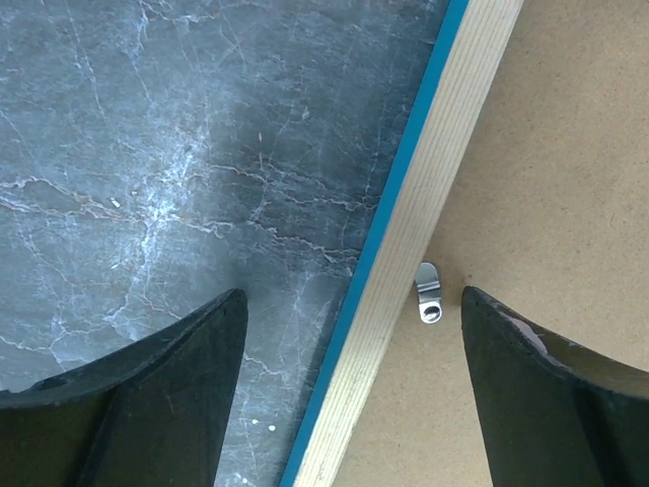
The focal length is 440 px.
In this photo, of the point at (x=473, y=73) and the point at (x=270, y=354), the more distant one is the point at (x=270, y=354).
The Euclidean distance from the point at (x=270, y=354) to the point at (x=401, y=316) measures five centimetres.
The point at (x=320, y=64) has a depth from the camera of thirteen centimetres.
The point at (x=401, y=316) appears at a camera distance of sixteen centimetres.
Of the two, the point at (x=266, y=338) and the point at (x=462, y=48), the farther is the point at (x=266, y=338).
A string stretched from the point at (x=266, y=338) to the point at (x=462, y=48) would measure twelve centimetres.
